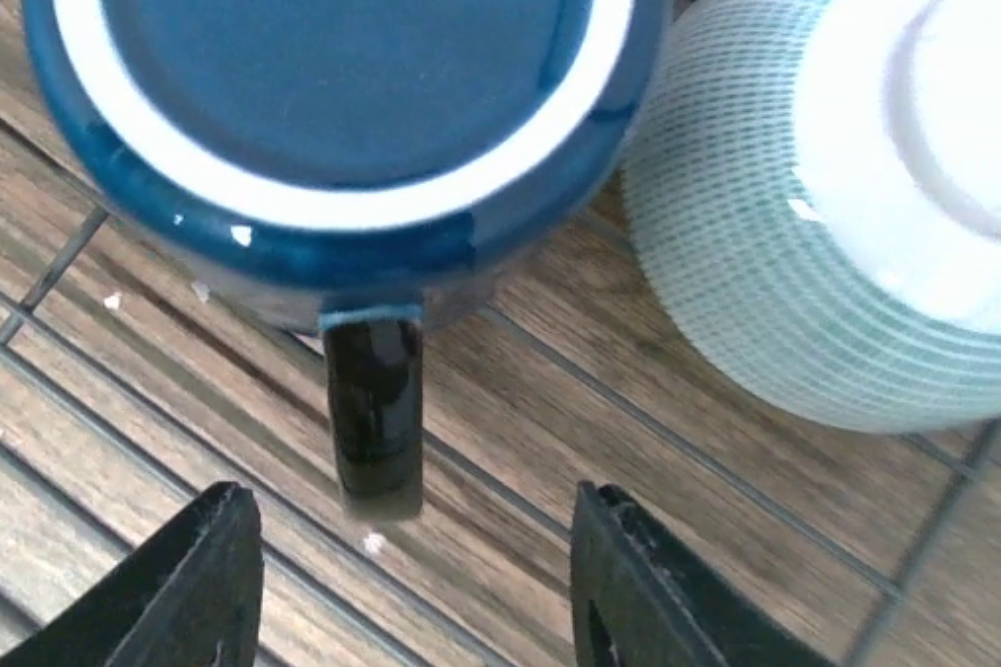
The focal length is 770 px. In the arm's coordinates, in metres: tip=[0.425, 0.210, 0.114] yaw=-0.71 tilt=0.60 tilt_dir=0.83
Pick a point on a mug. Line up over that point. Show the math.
Mug: pixel (340, 38)
Spot straight below the gripper: (414, 498)
Offset right in the image ~ -0.010 m
Offset up in the image ~ 0.057 m
Image right, in the arm's axes = (cos(yaw), sin(yaw)) = (cos(-0.71), sin(-0.71)) = (0.758, -0.652)
Image up, in the arm's axes = (-sin(yaw), cos(yaw)) = (0.652, 0.758)
Move = offset right * image right + offset up * image up = -0.010 * (0.758, -0.652) + 0.057 * (0.652, 0.758) = (0.030, 0.050) m
Target = tip + move = (0.425, 0.210) + (0.030, 0.050) = (0.455, 0.260) m
Distance to move = sqrt(0.030**2 + 0.050**2) = 0.058 m
Lined up before the move (within 0.02 m)? 0.058 >= 0.02, so no
